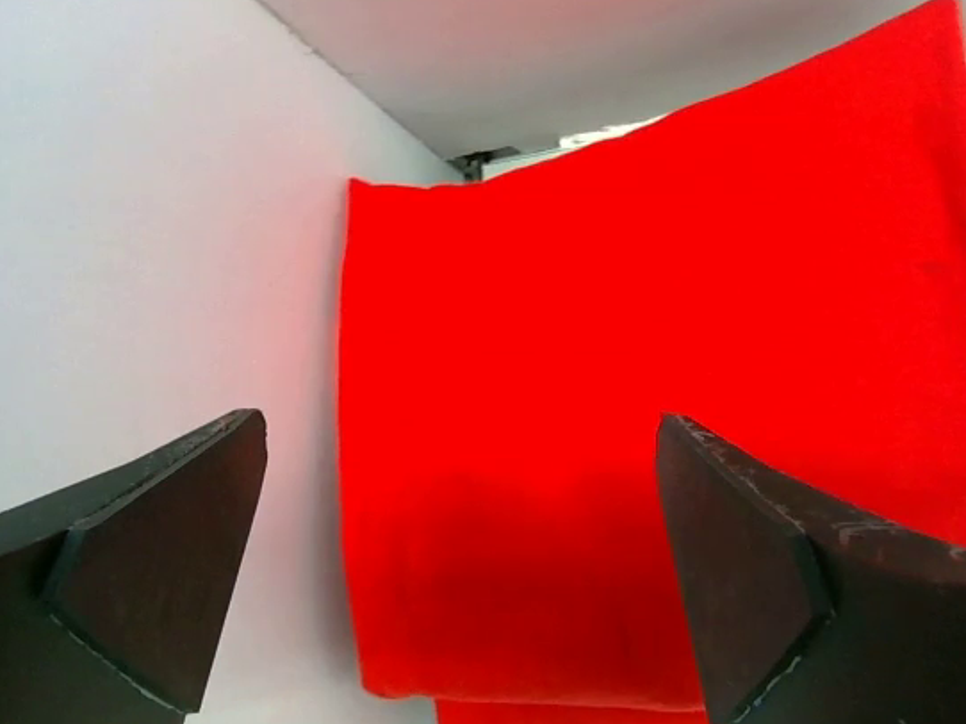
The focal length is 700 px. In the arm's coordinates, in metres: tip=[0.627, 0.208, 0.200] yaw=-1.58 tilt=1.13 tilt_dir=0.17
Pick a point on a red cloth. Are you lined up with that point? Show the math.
Red cloth: at (813, 264)
Going straight down, the gripper lands at: (593, 460)
Error right in the picture ≈ 0.081 m
Error up in the picture ≈ 0.068 m
Picture right, in the arm's axes = (cos(yaw), sin(yaw)) = (cos(-1.58), sin(-1.58)) = (-0.009, -1.000)
Picture up, in the arm's axes = (-sin(yaw), cos(yaw)) = (1.000, -0.009)
Move = error right × picture right + error up × picture up = 0.081 × (-0.009, -1.000) + 0.068 × (1.000, -0.009) = (0.067, -0.082) m
New position = tip + move = (0.627, 0.208) + (0.067, -0.082) = (0.694, 0.126) m
Distance to move = √(0.067² + (-0.082)²) = 0.106 m
Lined up (within 0.02 m)? 0.106 ≥ 0.02, so no
